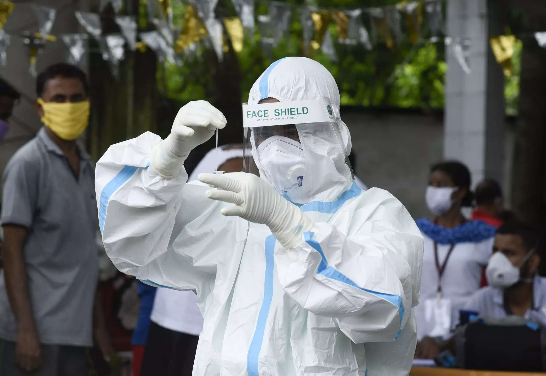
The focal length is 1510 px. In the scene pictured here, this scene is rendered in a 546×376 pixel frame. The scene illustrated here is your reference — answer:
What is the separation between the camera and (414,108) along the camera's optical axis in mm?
24656

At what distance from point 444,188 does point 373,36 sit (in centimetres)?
253

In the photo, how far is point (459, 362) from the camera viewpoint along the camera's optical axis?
330 inches

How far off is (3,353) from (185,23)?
380cm

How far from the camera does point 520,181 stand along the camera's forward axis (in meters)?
17.8

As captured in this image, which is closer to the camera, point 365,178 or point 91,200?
point 91,200

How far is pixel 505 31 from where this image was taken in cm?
1499

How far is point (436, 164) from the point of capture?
464 inches

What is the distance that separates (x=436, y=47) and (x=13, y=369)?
55.6 ft

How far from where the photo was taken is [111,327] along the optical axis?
10.7 meters

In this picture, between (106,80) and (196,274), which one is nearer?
(196,274)

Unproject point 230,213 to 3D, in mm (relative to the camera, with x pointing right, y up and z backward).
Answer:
(-113, -67, -4008)

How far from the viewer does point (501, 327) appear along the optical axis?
8.06m

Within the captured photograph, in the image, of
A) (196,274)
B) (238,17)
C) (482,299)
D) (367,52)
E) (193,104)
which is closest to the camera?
(193,104)

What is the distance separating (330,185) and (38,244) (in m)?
3.52

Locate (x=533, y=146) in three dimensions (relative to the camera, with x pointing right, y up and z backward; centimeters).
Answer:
(303, 48, -1755)

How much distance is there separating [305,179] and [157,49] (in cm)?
782

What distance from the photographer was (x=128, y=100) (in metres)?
14.0

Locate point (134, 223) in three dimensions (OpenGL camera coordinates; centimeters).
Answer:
(-40, -10, -436)

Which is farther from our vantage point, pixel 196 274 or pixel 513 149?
pixel 513 149

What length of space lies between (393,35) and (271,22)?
144 centimetres

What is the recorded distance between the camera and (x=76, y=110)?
852cm

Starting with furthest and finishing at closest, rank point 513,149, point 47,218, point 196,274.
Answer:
1. point 513,149
2. point 47,218
3. point 196,274
